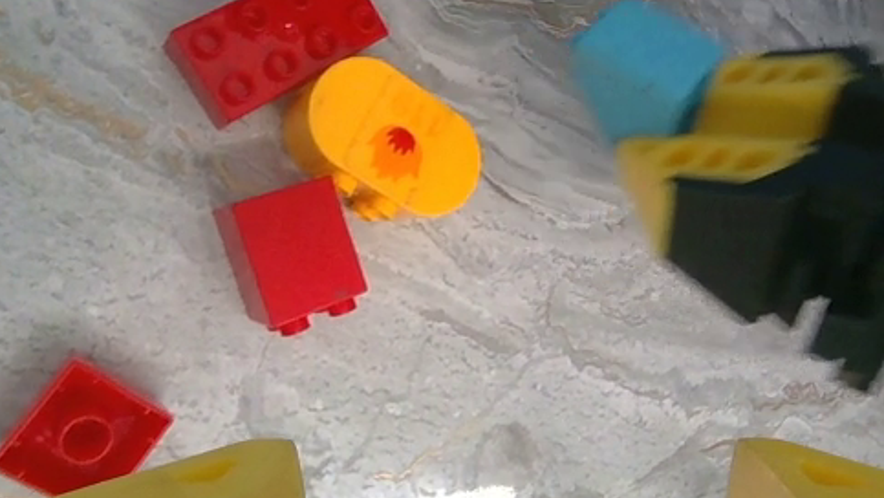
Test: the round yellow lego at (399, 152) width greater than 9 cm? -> no
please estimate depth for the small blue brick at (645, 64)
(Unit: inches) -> Depth: 8.8 in.
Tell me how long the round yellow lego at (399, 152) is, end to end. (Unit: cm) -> 6.3 cm, roughly.
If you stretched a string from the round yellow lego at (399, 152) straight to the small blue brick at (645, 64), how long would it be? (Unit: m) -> It's about 0.083 m.
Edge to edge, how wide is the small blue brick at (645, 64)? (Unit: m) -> Looks like 0.044 m.
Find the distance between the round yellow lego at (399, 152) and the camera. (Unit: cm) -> 23.5 cm.
